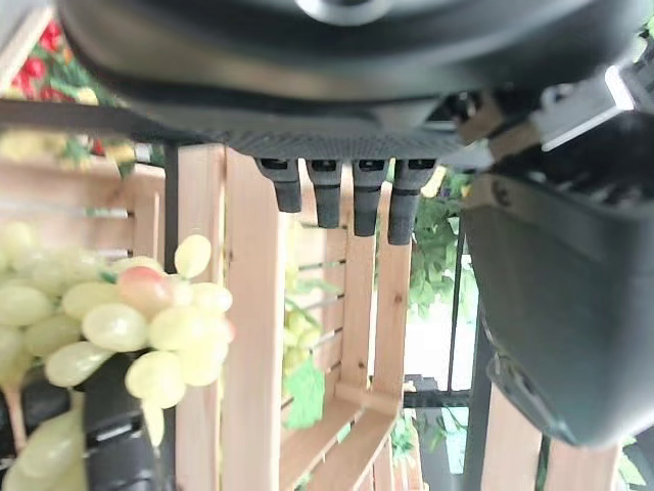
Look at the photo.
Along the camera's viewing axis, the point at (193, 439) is 0.303 metres out.
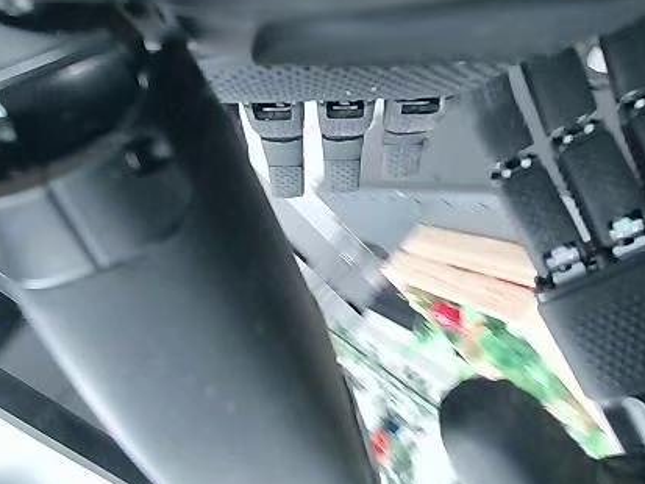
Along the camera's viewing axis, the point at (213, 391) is 0.064 metres out.
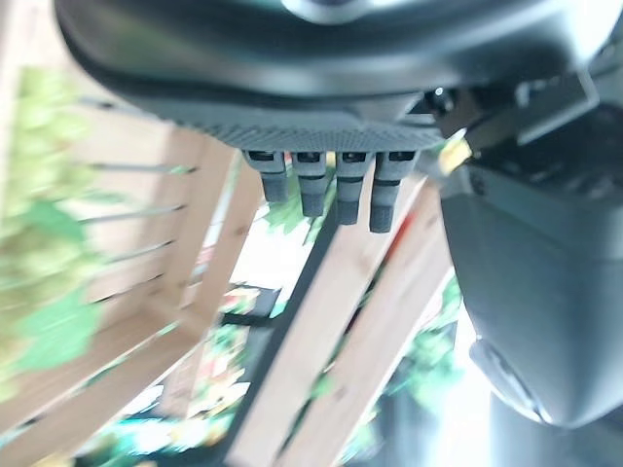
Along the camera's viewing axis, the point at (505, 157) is 0.061 metres out.
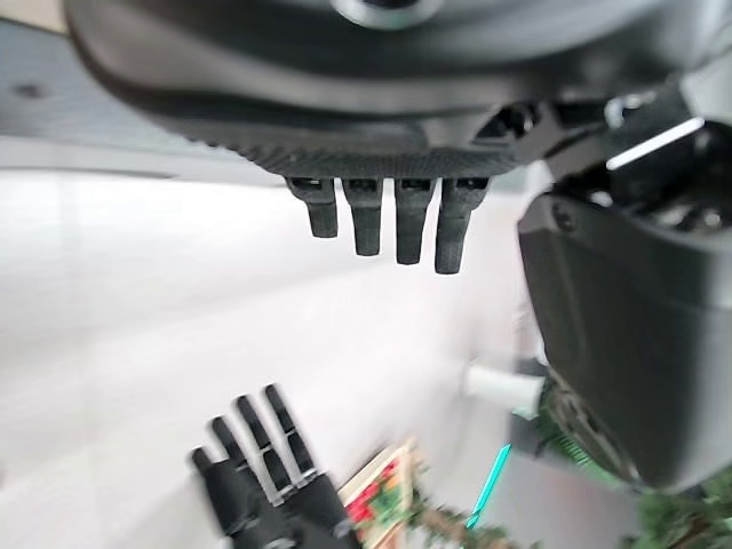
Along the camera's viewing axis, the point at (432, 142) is 0.064 metres out.
